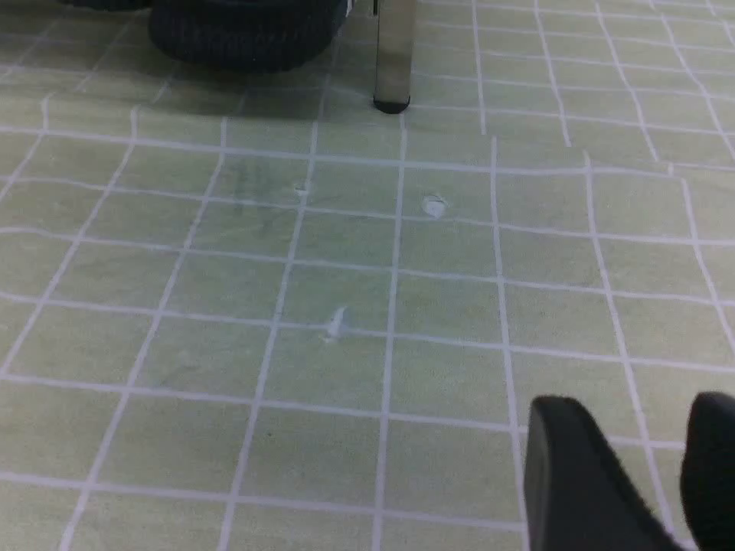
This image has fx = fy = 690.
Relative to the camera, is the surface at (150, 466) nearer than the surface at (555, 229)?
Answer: Yep
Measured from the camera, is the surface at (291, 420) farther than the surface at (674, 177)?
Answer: Nope
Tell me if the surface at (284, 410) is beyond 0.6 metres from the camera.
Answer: Nope
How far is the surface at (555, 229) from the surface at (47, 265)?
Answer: 0.234 metres
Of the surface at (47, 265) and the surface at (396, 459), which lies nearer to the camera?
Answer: The surface at (396, 459)
